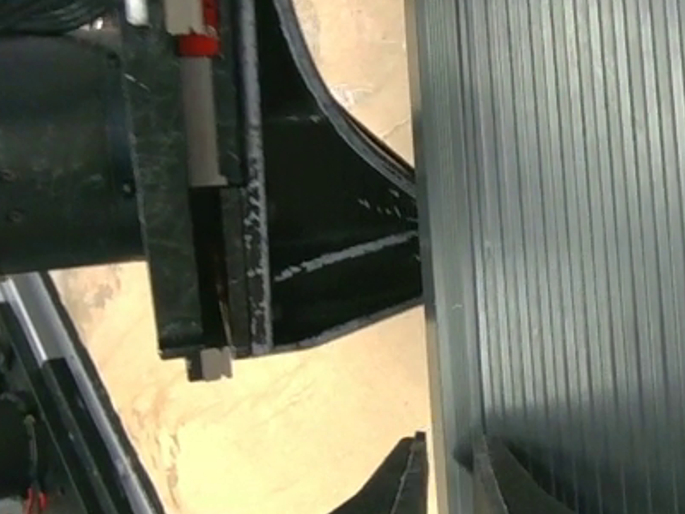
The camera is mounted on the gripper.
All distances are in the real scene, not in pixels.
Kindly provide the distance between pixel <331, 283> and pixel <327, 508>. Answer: Straight line: 106 millimetres.
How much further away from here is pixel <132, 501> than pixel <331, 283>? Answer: Something like 253 millimetres.
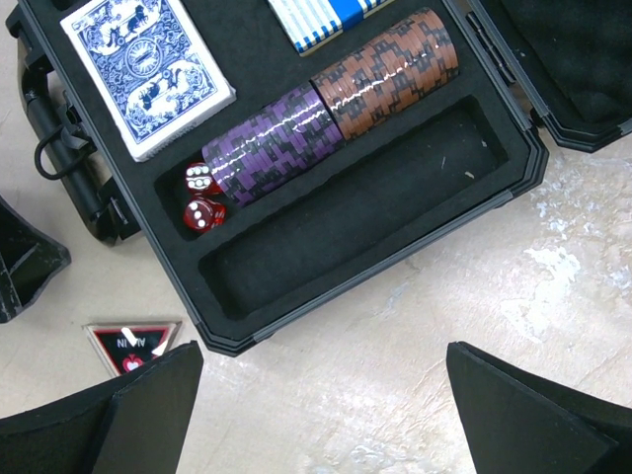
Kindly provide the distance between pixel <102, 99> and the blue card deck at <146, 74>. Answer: Straight line: 33 millimetres.
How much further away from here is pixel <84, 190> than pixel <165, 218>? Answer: Something like 42 millimetres.
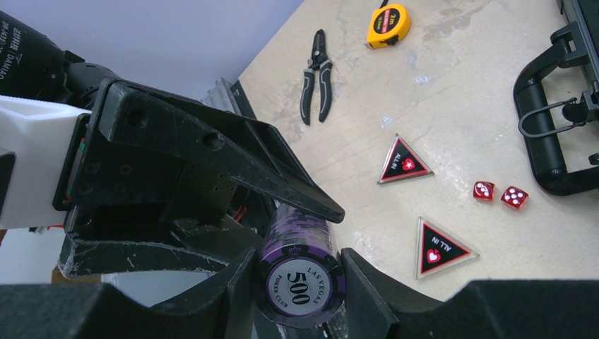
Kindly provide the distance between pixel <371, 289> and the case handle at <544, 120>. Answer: Straight line: 304 millimetres.
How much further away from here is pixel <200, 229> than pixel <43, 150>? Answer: Something like 56 millimetres.
